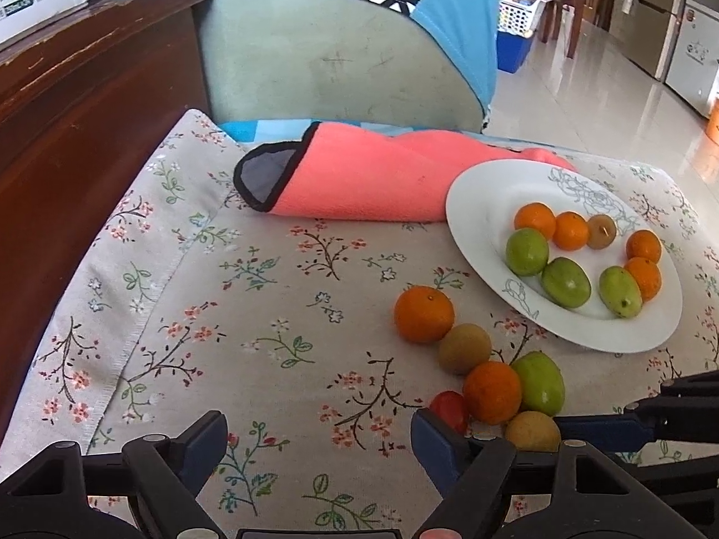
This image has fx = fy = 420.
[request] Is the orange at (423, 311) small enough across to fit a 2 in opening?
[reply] yes
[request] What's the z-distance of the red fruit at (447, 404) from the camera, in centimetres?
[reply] 19.1 cm
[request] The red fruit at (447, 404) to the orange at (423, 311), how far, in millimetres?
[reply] 53 mm
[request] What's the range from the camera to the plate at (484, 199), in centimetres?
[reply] 29.8 cm
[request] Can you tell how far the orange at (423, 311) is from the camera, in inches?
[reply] 8.6 in
